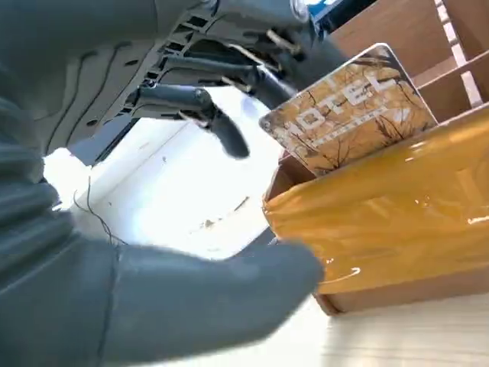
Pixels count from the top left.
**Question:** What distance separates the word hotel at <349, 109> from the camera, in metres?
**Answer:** 0.117 m

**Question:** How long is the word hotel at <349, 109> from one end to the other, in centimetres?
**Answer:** 5.4 cm

